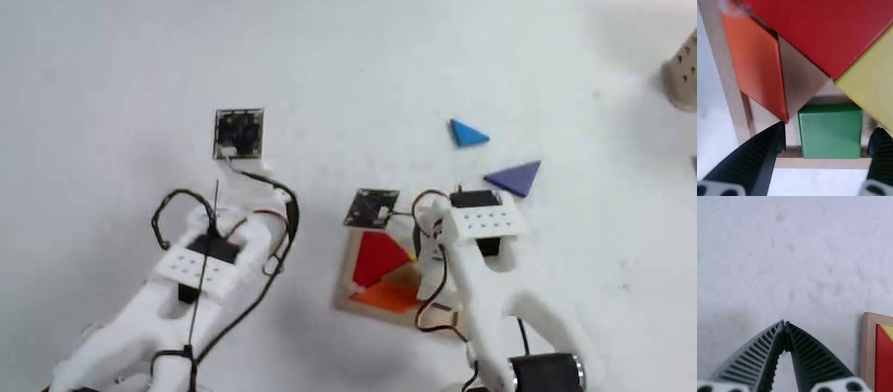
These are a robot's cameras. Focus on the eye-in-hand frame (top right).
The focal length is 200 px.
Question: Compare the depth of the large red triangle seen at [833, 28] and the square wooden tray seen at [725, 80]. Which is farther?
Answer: The square wooden tray.

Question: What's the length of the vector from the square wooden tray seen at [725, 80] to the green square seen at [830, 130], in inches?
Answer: 2.8 in.

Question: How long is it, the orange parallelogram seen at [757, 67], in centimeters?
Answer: 5.6 cm.

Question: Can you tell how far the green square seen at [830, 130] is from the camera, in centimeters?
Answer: 12.6 cm.

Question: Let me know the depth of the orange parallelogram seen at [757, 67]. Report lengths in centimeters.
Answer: 11.1 cm.

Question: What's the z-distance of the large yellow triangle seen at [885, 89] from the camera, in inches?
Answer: 4.3 in.

